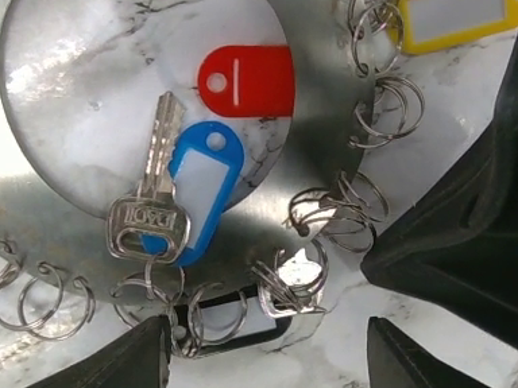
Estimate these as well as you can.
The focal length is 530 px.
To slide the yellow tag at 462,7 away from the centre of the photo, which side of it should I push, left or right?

left

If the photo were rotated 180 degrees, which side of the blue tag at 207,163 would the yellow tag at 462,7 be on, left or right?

left

